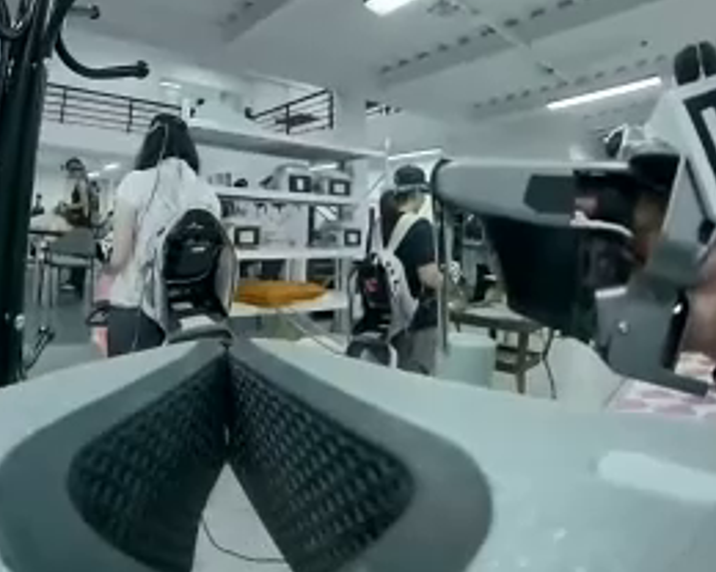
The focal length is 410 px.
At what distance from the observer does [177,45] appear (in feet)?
8.71

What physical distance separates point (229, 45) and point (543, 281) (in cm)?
333.9

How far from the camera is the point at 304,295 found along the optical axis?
3.31 meters

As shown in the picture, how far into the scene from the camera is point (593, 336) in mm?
257

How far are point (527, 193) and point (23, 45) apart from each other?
0.42 m

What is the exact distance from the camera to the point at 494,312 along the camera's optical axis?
9.169 ft

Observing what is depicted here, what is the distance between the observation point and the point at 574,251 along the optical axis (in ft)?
0.80

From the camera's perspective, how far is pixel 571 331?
264mm

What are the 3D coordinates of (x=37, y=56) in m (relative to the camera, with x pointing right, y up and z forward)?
(-0.289, 0.196, 0.262)

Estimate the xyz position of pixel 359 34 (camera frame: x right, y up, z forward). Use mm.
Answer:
(117, 2090, 3156)

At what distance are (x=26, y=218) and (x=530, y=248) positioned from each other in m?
0.40

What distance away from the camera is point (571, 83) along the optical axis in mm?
4486

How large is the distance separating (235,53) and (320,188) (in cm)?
143.0

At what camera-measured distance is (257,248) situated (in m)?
2.97

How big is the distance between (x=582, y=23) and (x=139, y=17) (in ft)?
11.72

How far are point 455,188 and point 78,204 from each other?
15.836ft

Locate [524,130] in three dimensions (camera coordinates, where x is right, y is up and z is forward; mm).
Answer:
(2169, 1797, 5100)

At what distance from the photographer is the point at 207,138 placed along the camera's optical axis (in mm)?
2671
